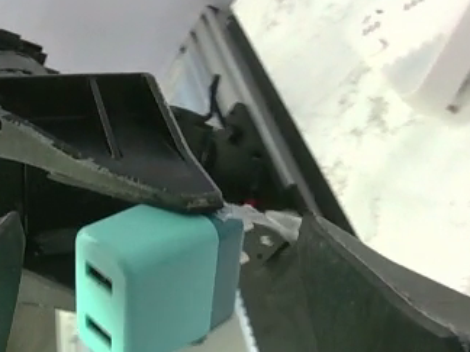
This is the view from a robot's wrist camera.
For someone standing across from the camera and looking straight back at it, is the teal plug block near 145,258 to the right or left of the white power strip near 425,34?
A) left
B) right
B
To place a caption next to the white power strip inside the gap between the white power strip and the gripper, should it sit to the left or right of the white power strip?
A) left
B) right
A
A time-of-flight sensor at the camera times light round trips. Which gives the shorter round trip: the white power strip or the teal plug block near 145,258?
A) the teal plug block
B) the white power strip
A
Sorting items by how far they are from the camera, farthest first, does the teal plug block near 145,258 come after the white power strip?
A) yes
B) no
A
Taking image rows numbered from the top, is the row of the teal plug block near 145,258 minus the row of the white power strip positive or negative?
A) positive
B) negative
A
